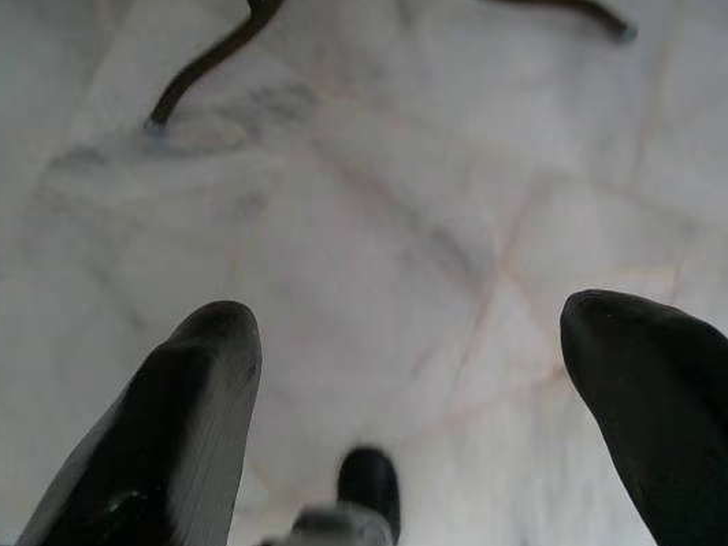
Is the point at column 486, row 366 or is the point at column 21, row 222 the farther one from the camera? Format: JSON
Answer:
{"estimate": "point at column 21, row 222"}
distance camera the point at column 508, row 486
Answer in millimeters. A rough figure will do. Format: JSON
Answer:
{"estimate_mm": 619}
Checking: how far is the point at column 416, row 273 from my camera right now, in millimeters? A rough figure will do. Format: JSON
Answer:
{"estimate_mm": 681}
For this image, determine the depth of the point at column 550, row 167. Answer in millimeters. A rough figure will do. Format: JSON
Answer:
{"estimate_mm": 700}
